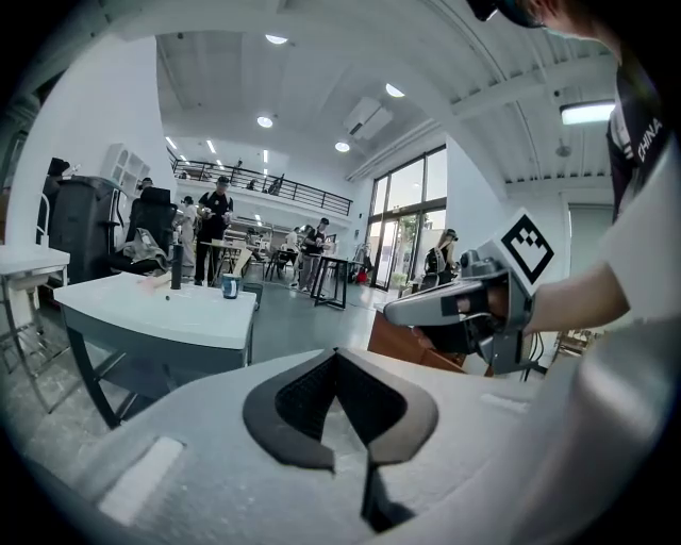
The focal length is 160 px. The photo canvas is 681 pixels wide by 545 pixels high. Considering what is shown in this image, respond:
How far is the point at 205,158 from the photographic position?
16.597 ft

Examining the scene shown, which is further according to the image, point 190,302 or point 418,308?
point 190,302

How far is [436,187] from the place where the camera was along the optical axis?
3570mm

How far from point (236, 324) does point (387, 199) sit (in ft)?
19.466

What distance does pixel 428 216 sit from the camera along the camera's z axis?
12.587 ft

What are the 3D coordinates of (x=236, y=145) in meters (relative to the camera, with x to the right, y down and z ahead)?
(-4.056, -4.976, 4.758)

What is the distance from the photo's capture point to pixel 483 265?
126 mm

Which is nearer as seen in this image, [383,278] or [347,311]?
[347,311]

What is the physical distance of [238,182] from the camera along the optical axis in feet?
15.874

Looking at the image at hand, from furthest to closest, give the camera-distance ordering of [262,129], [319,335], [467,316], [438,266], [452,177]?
[262,129]
[452,177]
[438,266]
[319,335]
[467,316]

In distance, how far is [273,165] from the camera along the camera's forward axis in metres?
5.547

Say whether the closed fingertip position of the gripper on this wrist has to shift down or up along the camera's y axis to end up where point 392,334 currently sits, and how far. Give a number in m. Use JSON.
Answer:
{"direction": "down", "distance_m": 0.308}

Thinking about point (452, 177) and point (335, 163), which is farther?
point (335, 163)

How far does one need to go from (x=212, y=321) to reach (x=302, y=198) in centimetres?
644.0

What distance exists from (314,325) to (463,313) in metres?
1.679

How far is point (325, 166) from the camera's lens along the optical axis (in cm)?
597.1

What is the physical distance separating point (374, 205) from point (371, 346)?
5945mm

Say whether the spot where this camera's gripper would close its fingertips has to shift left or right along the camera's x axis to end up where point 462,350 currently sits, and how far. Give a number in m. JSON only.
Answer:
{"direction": "right", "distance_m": 0.136}

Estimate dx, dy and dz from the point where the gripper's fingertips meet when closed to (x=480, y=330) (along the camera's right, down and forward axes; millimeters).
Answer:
(144, 11, 25)

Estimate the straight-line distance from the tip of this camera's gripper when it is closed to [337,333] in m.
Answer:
1.569

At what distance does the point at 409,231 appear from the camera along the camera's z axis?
4365 mm

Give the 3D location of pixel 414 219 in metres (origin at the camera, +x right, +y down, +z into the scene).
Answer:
(2.124, -1.439, 4.188)

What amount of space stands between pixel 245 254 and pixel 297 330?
3.461 ft

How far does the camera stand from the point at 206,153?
495.9 cm

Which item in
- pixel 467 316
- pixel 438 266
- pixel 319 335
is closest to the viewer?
pixel 467 316

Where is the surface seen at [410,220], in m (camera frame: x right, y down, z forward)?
(2.063, -1.451, 4.343)

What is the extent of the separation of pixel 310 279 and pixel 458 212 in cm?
334.9
